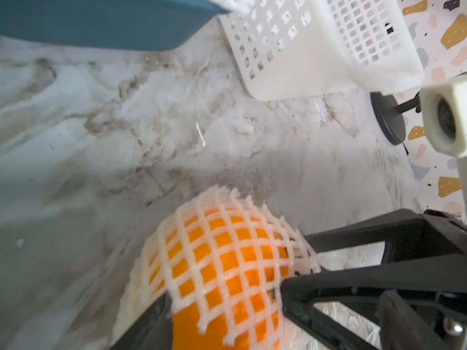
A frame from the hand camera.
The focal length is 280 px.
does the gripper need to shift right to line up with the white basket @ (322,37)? yep
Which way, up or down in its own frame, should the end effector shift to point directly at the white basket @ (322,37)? up
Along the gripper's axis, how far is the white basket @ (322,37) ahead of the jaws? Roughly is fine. 10 centimetres
